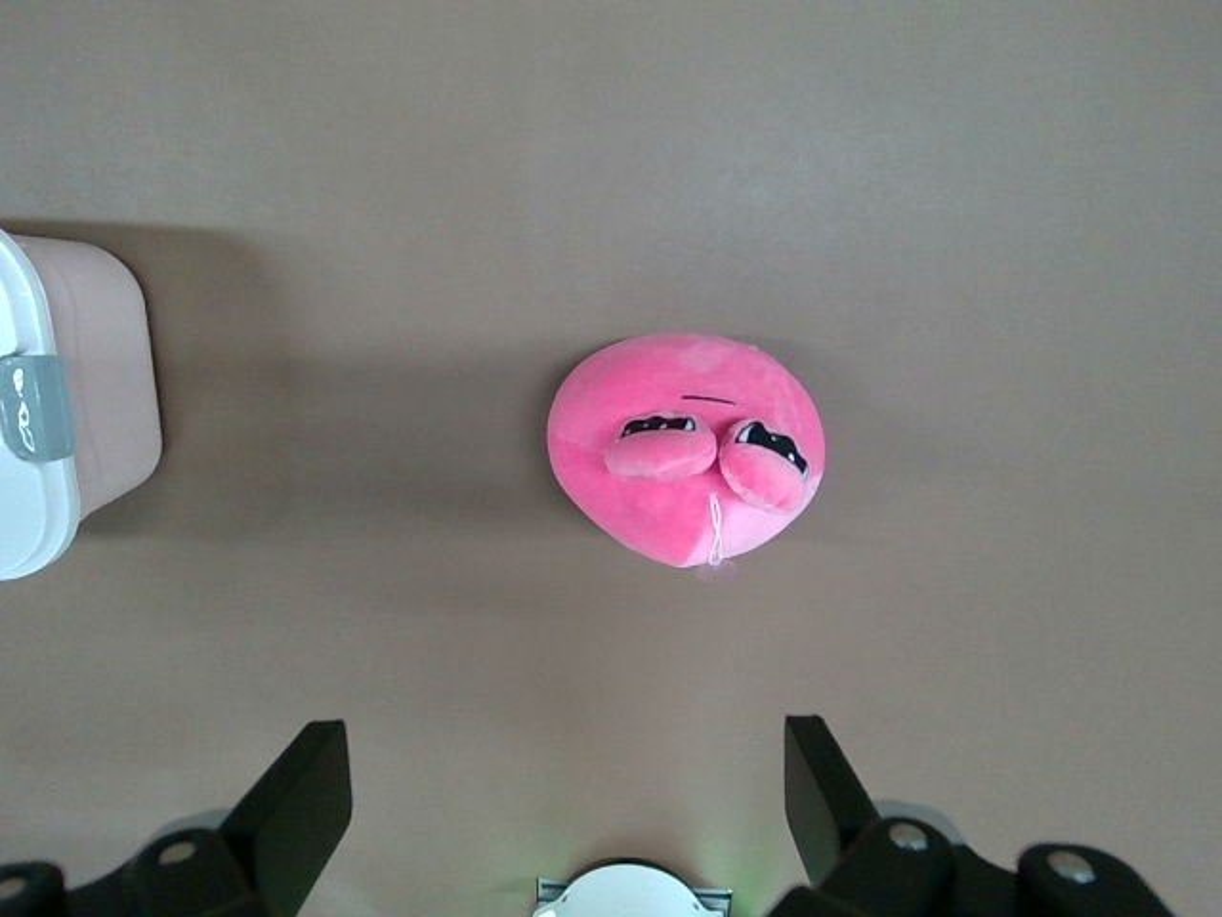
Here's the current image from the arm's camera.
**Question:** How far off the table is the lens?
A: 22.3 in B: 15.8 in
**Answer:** A

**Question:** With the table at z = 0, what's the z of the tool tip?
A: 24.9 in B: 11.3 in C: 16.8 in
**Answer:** C

